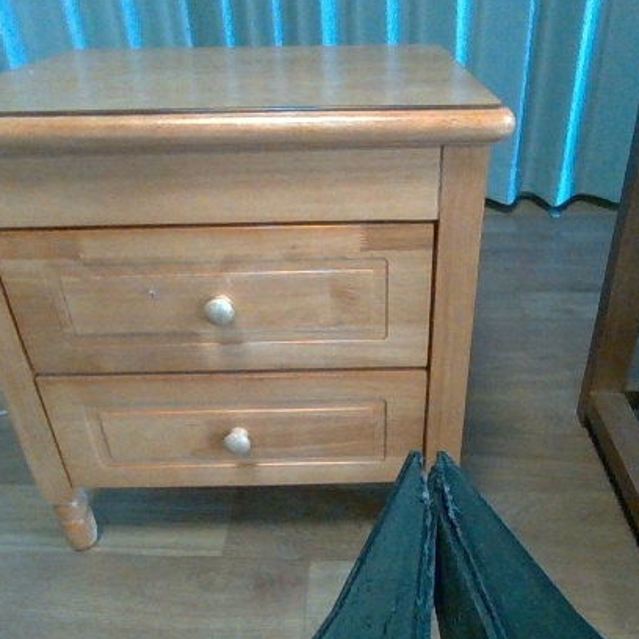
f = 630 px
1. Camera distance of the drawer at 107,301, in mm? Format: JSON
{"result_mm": 545}
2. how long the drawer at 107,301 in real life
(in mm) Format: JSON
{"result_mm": 368}
